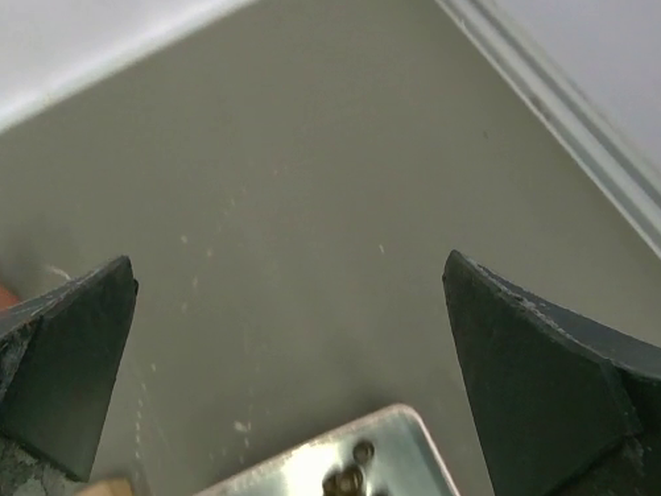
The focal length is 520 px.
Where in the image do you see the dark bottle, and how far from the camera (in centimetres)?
I don't see any dark bottle in this image.
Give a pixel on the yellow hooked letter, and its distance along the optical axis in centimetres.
I don't see the yellow hooked letter anywhere in the frame.
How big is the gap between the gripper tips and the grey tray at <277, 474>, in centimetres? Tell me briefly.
My estimate: 27.4 cm.
